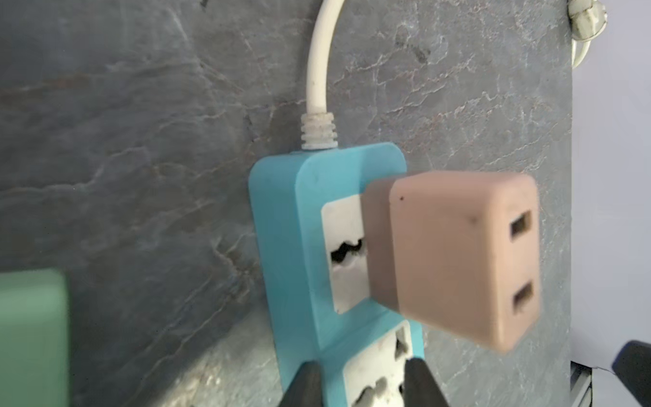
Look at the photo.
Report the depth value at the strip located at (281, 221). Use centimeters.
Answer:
10.3cm.
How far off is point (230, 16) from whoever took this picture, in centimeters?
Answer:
10.9cm.
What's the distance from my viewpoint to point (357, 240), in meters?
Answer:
0.108m.
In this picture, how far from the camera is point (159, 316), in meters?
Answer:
0.103m.
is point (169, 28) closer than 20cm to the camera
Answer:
Yes.
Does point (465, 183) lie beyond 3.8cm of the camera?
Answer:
Yes.
